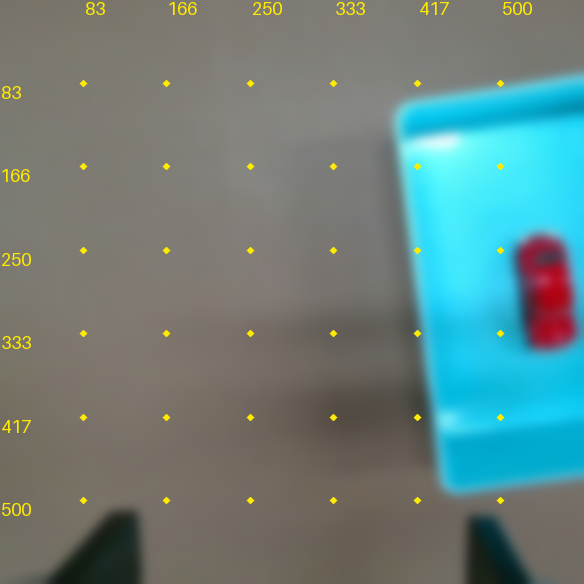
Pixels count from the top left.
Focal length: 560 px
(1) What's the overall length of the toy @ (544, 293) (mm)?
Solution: 109
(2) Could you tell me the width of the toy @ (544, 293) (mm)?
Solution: 45
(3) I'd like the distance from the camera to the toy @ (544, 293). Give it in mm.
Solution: 500
